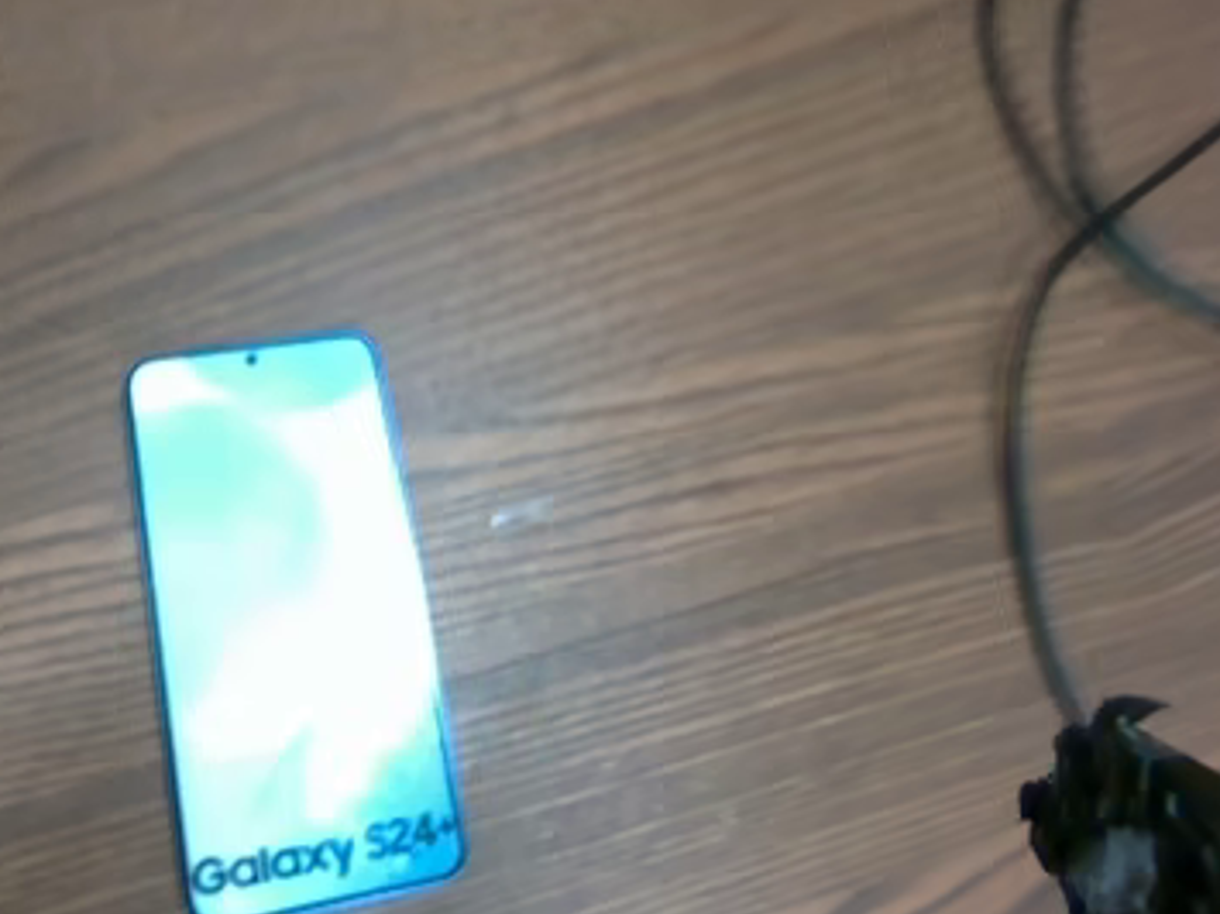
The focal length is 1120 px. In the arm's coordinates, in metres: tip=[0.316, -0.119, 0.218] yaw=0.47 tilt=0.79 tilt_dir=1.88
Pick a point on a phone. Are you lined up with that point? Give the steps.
Phone: pixel (293, 637)
Spot straight below the gripper: (307, 768)
Error right in the picture ~ -0.006 m
Error up in the picture ~ 0.035 m
Picture right, in the arm's axes = (cos(yaw), sin(yaw)) = (cos(0.47), sin(0.47)) = (0.892, 0.453)
Picture up, in the arm's axes = (-sin(yaw), cos(yaw)) = (-0.453, 0.892)
Move = error right * picture right + error up * picture up = -0.006 * (0.892, 0.453) + 0.035 * (-0.453, 0.892) = (-0.021, 0.029) m
New position = tip + move = (0.316, -0.119) + (-0.021, 0.029) = (0.295, -0.090) m
Length of the move = sqrt((-0.021)**2 + 0.029**2) = 0.036 m
Lined up (within 0.02 m)? 0.036 >= 0.02, so no
